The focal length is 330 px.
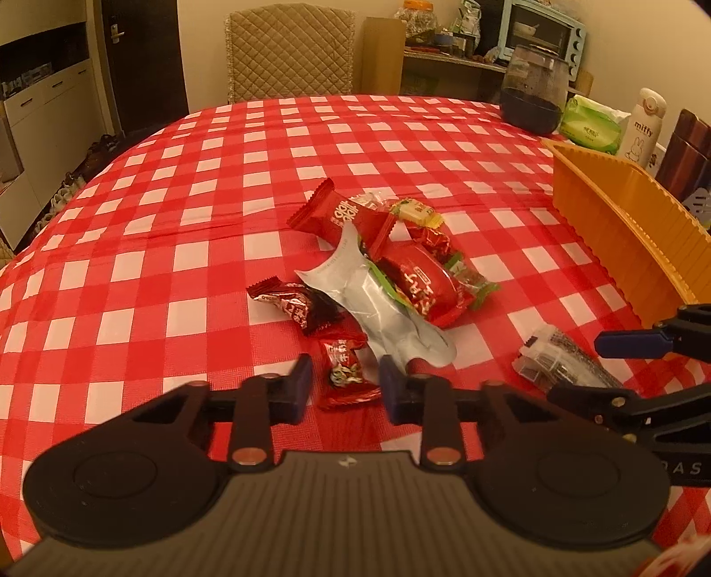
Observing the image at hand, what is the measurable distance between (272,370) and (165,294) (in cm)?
9.7

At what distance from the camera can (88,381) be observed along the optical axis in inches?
5.97

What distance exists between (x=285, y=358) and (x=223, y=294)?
0.211ft

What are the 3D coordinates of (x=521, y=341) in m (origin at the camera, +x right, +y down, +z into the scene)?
(0.112, 0.040, 0.189)

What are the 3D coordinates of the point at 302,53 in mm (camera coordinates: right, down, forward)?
(-143, -749, 900)

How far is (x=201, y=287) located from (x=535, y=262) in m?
0.256

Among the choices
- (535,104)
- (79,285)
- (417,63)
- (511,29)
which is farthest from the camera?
(417,63)

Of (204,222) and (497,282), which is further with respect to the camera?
(204,222)

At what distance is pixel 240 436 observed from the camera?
66mm

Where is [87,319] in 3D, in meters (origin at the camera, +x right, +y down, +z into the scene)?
(-0.183, 0.028, 0.181)

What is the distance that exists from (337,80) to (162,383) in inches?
44.03

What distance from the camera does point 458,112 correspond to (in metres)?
0.518

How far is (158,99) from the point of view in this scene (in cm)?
223.7

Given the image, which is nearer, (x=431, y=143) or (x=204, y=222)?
(x=204, y=222)

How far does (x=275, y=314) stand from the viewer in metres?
0.198

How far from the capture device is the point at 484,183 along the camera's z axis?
324 millimetres

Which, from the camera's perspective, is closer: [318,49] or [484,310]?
[484,310]

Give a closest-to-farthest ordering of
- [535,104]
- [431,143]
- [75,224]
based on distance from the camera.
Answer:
[75,224] → [431,143] → [535,104]

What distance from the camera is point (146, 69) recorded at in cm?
200.9

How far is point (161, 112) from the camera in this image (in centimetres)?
232.4

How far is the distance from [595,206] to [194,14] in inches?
54.36

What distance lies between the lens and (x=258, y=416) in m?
0.075

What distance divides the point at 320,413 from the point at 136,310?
14.1 centimetres
